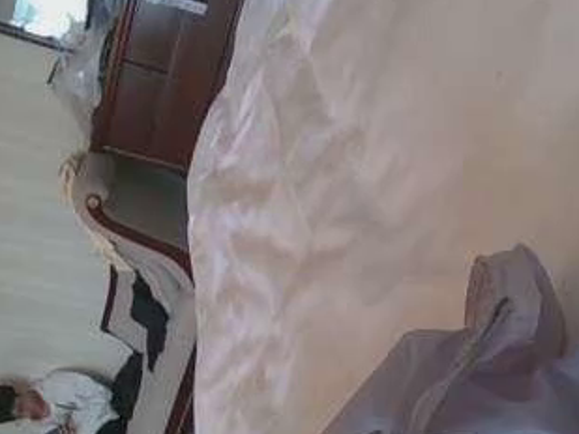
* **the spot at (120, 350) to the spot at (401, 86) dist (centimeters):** 390.8
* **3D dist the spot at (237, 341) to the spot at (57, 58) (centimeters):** 287.1
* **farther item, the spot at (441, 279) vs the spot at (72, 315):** spot at (72, 315)
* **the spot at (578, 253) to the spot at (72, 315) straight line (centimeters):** 401.5
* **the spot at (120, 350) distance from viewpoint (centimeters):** 422.1
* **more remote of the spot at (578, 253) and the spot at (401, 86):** spot at (401, 86)
